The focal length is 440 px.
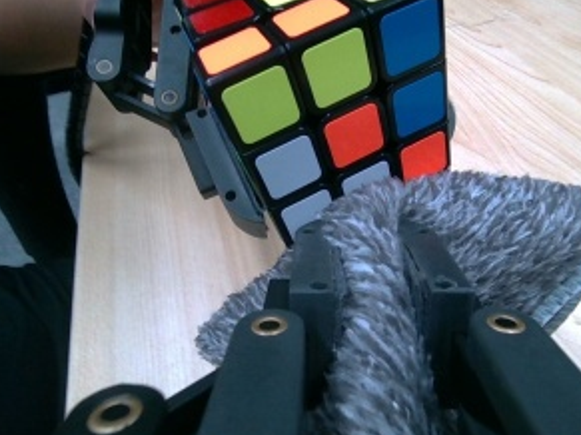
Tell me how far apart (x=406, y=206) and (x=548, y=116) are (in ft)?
0.864

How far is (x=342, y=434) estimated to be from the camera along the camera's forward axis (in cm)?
6.5

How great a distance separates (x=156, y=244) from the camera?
258 mm

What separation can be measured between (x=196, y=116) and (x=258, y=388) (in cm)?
9.4

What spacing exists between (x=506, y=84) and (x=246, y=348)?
1.119ft

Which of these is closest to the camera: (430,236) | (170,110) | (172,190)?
(430,236)

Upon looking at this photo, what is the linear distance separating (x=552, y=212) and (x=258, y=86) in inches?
2.95

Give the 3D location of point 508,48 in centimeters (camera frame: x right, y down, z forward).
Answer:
(19.0, -14.7, 36.5)

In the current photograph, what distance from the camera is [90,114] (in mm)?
359

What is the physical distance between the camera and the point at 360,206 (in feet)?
0.312

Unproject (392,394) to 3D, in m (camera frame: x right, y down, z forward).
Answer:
(0.016, 0.028, 0.067)

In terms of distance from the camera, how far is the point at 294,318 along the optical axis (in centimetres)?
7.0

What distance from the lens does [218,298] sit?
22.8 centimetres

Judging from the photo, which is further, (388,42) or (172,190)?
(172,190)

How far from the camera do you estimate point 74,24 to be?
27.2 centimetres

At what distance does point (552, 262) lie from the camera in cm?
9.3

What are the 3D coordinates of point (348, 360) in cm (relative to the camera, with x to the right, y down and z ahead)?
(1.0, 2.4, 7.2)

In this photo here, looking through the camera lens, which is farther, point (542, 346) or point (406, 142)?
point (406, 142)

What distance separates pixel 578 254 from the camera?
3.63 inches

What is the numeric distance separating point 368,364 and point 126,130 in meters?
0.315

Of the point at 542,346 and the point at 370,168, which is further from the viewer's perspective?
the point at 370,168

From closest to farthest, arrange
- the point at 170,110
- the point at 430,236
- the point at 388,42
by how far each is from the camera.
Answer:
the point at 430,236 < the point at 388,42 < the point at 170,110
